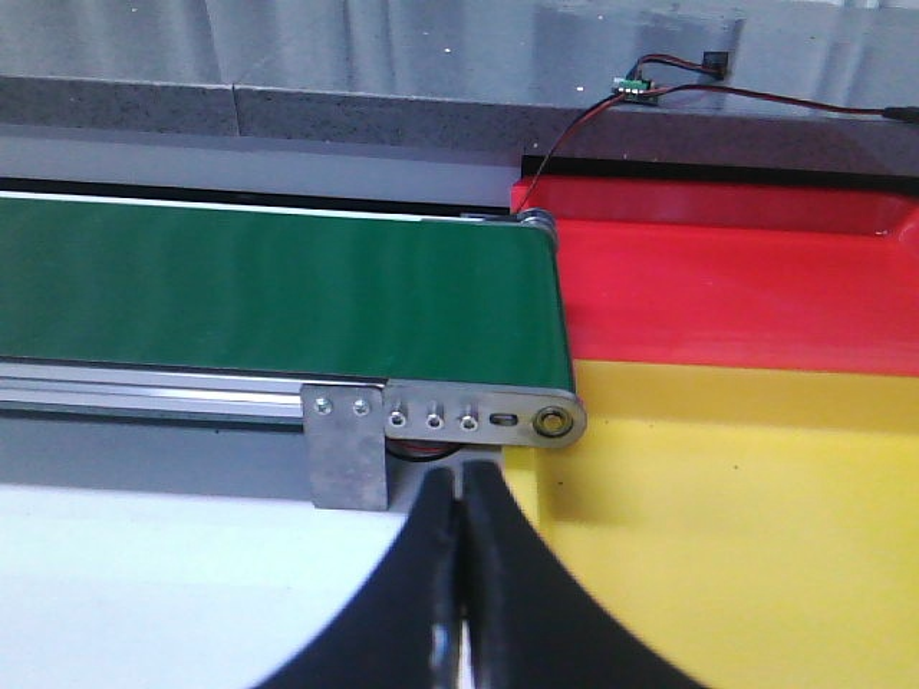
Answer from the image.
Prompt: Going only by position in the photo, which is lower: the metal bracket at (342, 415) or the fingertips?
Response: The fingertips.

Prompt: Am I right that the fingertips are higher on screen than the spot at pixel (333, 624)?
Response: Yes.

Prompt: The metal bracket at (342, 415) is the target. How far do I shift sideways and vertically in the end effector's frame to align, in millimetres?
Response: Left 49 mm, down 65 mm.

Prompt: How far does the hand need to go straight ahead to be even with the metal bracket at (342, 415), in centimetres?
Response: About 16.3 cm.

